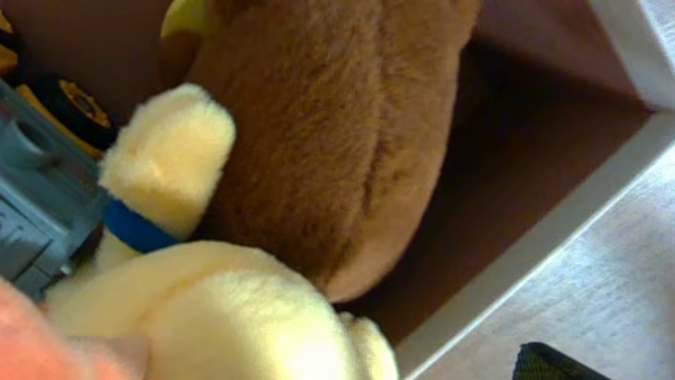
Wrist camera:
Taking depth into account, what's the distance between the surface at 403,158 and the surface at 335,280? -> ~0.034 m
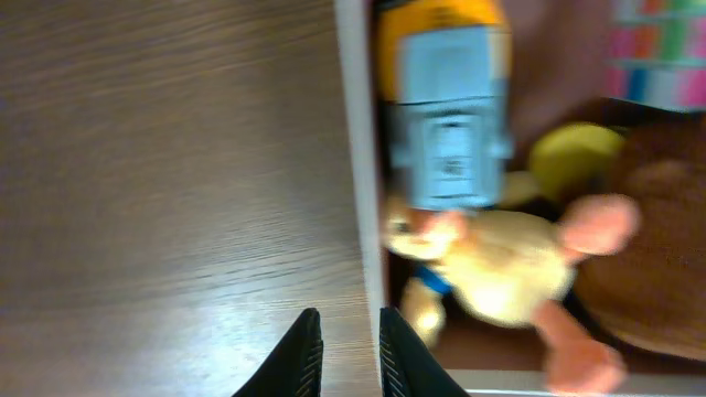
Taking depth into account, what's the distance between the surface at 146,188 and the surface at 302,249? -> ~0.129 m
